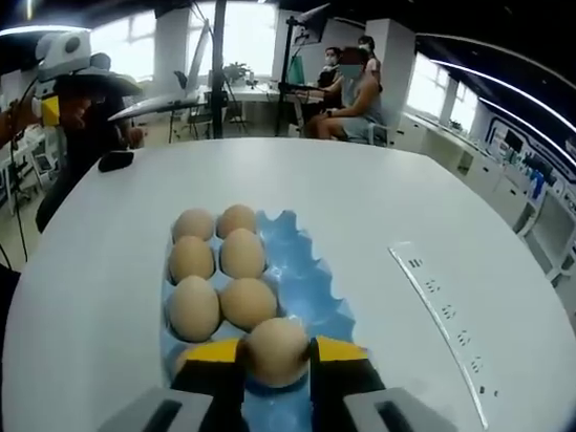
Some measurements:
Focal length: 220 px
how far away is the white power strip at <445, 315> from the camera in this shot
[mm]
199 mm.
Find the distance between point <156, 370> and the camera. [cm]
12 cm.
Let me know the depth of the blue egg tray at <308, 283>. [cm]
19 cm.
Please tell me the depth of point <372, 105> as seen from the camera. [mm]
1654 mm.
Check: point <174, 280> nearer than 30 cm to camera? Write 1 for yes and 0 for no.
1
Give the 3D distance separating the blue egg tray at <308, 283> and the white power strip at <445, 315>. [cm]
18 cm.
